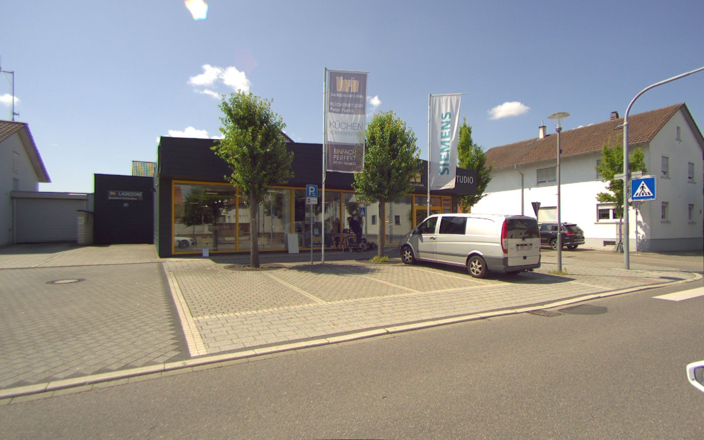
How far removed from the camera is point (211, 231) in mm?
17768

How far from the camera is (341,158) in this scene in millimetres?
13375

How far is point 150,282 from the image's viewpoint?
8.33 metres

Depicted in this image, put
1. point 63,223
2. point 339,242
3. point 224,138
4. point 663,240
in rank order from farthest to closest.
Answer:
point 663,240
point 63,223
point 339,242
point 224,138

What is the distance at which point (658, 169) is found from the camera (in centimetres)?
2382

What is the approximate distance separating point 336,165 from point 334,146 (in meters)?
0.67

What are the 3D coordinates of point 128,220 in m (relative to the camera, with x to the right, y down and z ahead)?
(-13.47, -0.11, 21.51)

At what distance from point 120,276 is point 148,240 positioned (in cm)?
1250

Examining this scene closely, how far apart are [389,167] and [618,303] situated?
840 cm

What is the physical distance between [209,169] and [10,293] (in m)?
7.30

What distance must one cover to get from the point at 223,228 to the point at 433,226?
932 centimetres

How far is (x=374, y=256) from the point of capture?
1423 centimetres

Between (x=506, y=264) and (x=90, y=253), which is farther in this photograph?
(x=90, y=253)

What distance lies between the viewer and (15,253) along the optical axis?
41.9 ft

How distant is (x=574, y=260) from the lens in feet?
49.4

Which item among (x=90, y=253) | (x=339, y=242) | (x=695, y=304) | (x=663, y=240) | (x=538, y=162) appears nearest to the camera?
(x=695, y=304)

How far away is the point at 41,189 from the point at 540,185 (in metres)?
32.8

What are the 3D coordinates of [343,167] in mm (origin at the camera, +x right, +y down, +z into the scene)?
(-410, -1973, 13401)

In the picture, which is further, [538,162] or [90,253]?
[538,162]

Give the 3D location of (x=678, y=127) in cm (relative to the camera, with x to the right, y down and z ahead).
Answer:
(2248, -636, 2503)

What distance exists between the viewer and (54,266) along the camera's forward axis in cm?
1022

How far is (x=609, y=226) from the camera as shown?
2430 cm

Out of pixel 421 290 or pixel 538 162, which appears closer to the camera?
pixel 421 290
